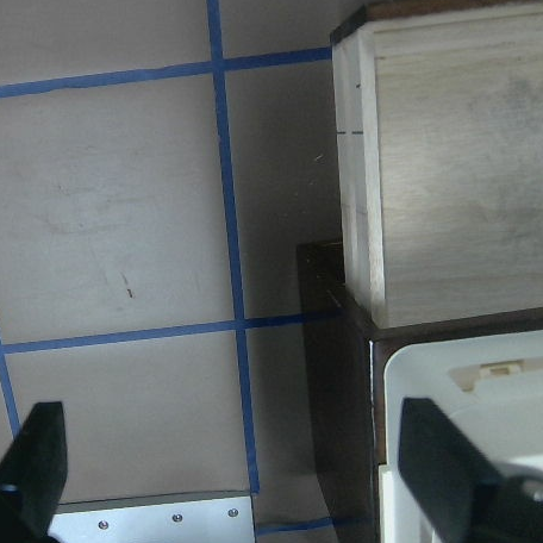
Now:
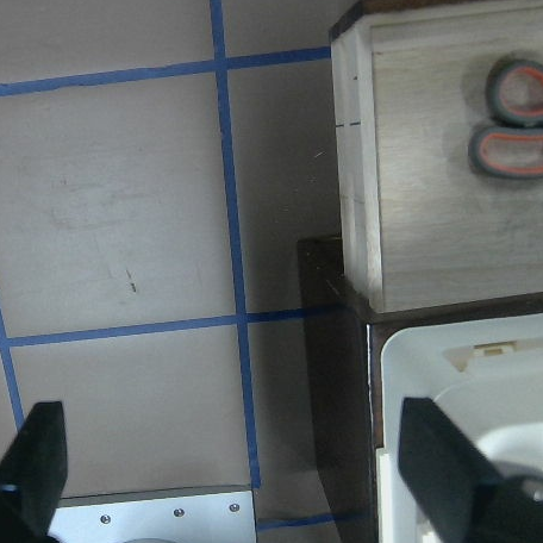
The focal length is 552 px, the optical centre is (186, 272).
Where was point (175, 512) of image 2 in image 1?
[173, 518]
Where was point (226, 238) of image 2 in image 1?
[224, 243]
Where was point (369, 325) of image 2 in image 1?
[372, 342]
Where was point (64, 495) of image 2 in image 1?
[63, 501]
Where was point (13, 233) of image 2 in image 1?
[7, 239]
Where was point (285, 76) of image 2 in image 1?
[284, 78]
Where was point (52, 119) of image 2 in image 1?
[46, 122]
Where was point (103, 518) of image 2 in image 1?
[100, 524]
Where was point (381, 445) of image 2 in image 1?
[384, 462]
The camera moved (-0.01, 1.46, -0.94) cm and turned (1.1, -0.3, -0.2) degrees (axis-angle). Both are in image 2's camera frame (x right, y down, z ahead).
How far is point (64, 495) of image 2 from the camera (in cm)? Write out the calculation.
In image 1: (63, 501)
Lens distortion: small
With the camera's turn undone = (63, 501) rotated by (-1.1, 0.3, 0.2) degrees = (64, 513)
Parallax in y = 513 − 495 = 18 px
Pixels from centre = 513 − 272 = 241 px
Depth = (focal length × move down − pixels from centre × move ahead) / parallax = (552 × 1.46 − 241 × (-0.94)) / 18 = (805.92 − (-226.54)) / 18 = 1032.46 / 18 = 57.4 cm
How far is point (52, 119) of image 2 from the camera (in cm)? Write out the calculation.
In image 1: (46, 122)
Lens distortion: small
With the camera's turn undone = (46, 122) rotated by (-1.1, 0.3, 0.2) degrees = (50, 133)
Parallax in y = 133 − 119 = 14 px
Pixels from centre = 133 − 272 = -139 px
Depth = (focal length × move down − pixels from centre × move ahead) / parallax = (552 × 1.46 − (-139) × (-0.94)) / 14 = (805.92 − 130.66) / 14 = 675.26 / 14 = 48.2 cm
